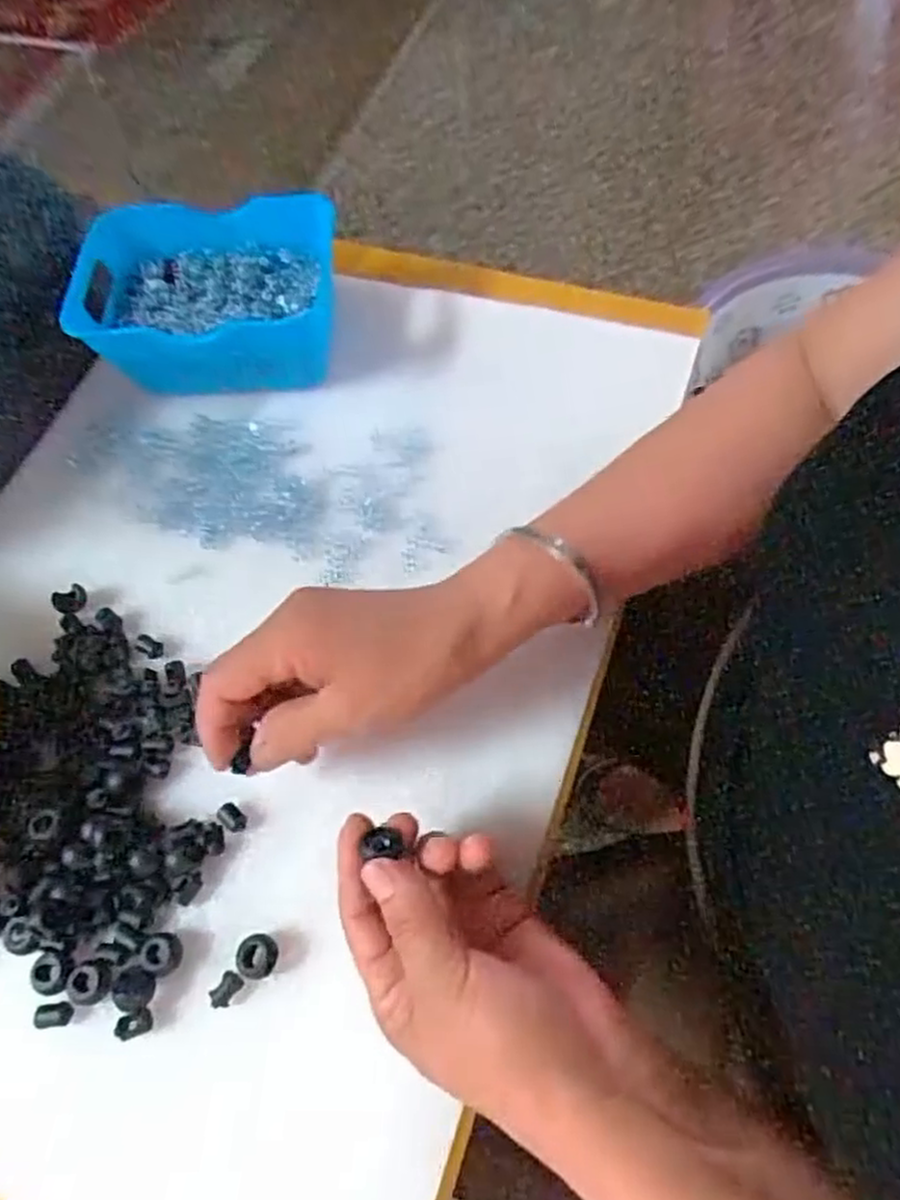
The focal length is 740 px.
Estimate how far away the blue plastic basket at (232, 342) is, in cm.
45.9
